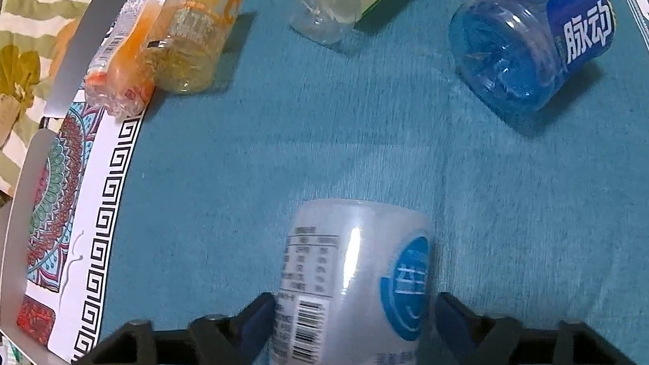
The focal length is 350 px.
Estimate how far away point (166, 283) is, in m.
0.20
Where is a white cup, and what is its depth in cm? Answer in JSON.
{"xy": [351, 297], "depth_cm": 11.4}
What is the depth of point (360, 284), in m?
0.11
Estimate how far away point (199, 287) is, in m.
0.19
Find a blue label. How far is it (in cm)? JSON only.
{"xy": [401, 291], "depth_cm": 11.7}
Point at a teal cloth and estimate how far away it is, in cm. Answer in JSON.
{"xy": [558, 213], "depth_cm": 16.4}
